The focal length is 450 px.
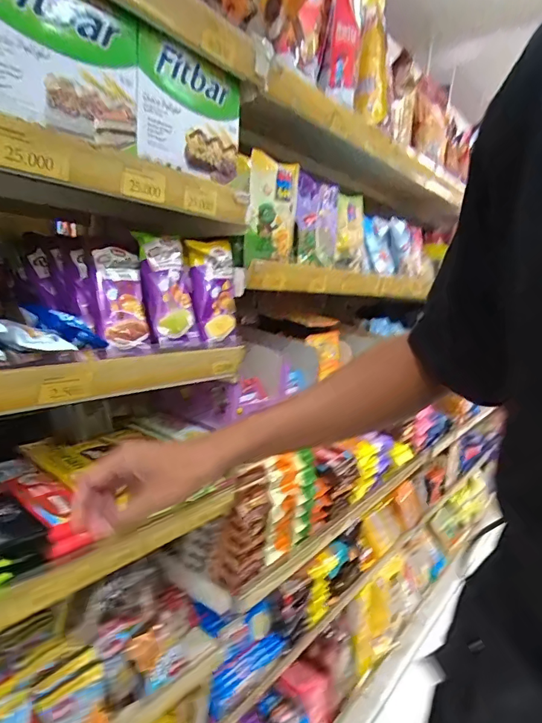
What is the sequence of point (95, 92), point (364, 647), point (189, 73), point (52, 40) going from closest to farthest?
point (52, 40) → point (95, 92) → point (189, 73) → point (364, 647)

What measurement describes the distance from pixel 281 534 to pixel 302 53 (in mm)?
744

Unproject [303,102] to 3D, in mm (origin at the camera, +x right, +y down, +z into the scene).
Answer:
(46, -369, 637)

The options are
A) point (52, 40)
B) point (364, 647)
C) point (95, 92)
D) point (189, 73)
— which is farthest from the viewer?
point (364, 647)

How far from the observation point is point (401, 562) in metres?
1.400

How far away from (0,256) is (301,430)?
1.553ft

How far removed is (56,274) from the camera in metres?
0.523

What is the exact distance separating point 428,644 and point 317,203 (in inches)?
60.21

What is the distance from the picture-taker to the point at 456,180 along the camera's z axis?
4.076 feet

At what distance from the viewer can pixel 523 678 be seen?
0.280m

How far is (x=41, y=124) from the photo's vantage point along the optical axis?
1.221ft

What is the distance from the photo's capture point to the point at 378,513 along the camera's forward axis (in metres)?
1.293

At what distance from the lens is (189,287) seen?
567 mm

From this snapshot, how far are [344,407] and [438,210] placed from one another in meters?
1.031

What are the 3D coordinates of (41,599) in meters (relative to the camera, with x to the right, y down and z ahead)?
(-0.229, 0.238, 0.446)

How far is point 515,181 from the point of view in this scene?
0.254m

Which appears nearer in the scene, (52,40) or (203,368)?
(52,40)

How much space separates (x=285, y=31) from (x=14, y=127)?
1.296ft

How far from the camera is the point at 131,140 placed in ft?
1.487

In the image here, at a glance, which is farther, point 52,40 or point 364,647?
point 364,647

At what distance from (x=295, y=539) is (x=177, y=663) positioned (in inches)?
10.20

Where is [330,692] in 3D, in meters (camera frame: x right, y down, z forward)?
(0.141, 0.782, 1.055)

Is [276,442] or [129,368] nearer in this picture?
[276,442]
